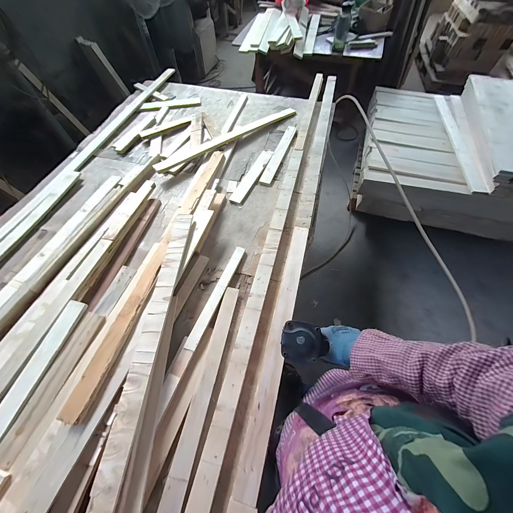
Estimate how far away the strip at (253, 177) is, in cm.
101.1
